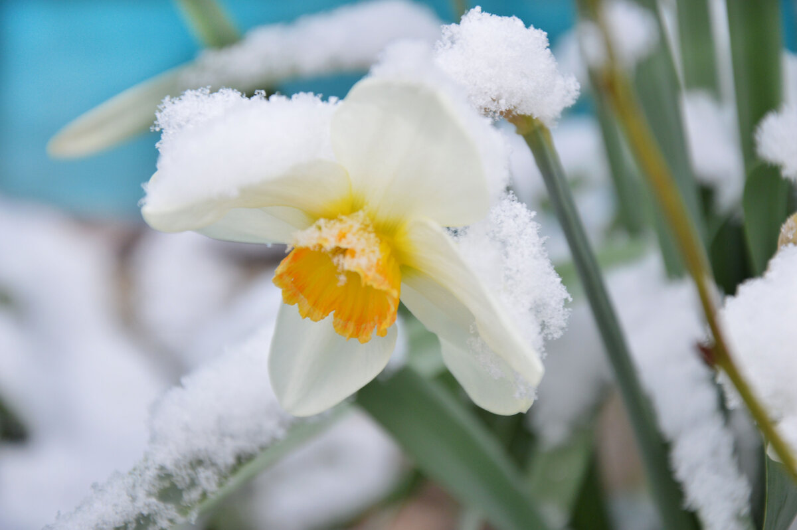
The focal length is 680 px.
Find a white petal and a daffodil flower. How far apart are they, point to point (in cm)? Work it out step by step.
White petal: at (264, 194), depth ≈ 11.8 cm
Daffodil flower: at (362, 247), depth ≈ 12.4 cm
Gap across the image ≈ 1.9 cm
Depth gap = 12.4 − 11.8 = 0.6 cm
Straight-line distance = √(gap across the image² + depth gap²) = √(1.9² + 0.6²) = 2.0 cm
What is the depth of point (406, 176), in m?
0.121
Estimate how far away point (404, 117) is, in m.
0.112
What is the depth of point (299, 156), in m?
0.111
